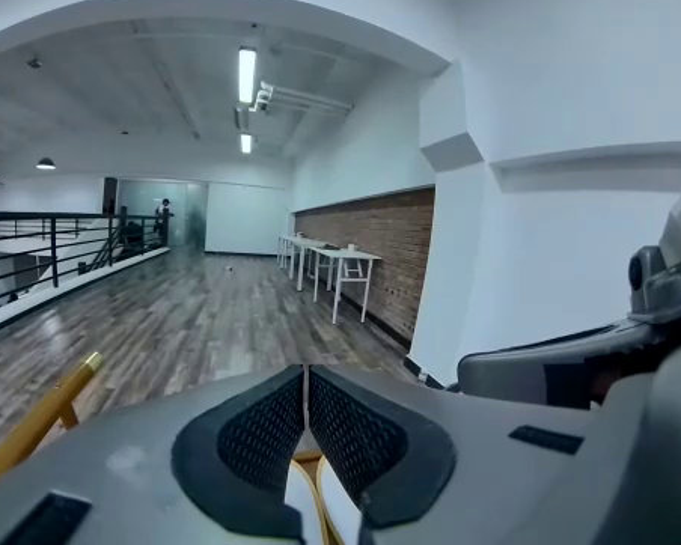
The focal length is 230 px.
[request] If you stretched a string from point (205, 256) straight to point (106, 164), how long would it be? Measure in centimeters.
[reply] roughly 352.0 cm
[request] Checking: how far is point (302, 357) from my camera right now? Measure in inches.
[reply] roughly 67.5 in
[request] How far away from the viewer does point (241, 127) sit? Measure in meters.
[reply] roughly 3.469 m
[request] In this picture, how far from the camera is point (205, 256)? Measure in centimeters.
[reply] roughly 518.7 cm
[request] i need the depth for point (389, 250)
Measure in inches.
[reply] roughly 93.2 in
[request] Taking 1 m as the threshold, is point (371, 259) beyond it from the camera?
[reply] yes
